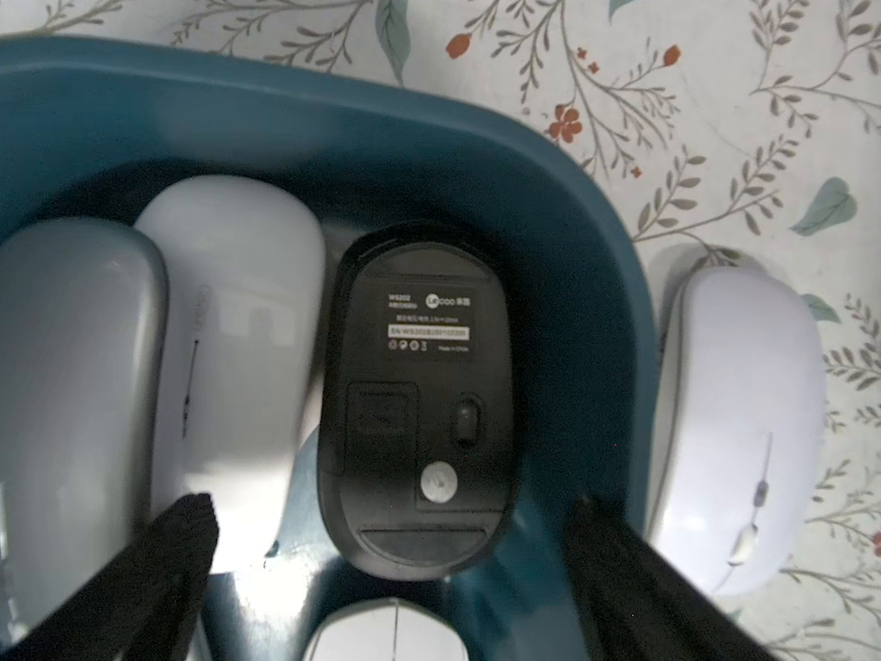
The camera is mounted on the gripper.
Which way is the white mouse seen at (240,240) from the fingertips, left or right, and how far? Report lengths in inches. 1.7in left.
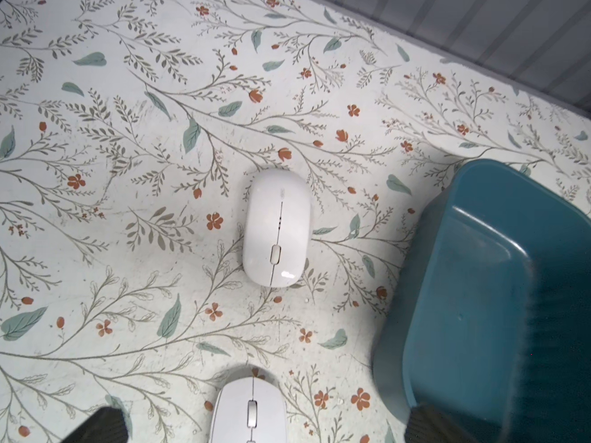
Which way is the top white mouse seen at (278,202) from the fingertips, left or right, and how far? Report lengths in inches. 0.6in right.
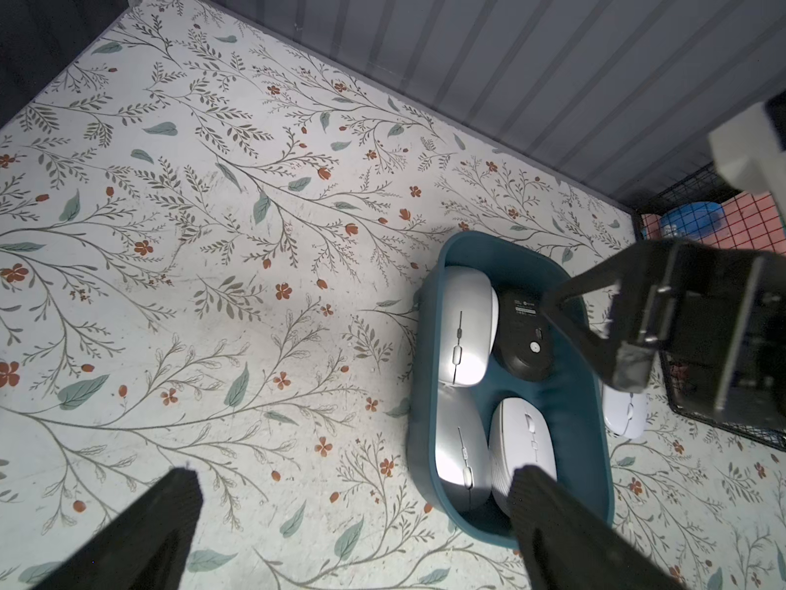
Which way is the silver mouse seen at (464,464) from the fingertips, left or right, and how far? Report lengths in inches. 3.8in right.
